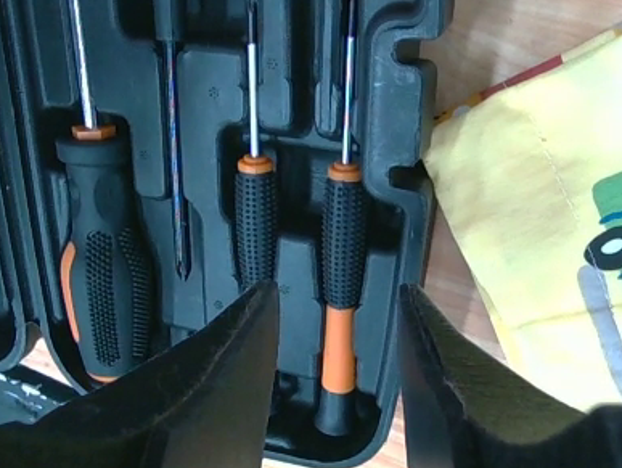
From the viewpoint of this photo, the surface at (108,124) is 0.218 metres away.
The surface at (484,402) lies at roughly 0.078 metres from the camera.
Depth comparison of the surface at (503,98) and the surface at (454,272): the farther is the surface at (454,272).
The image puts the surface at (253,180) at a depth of 0.193 metres.
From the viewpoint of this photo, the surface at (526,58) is 0.173 metres away.
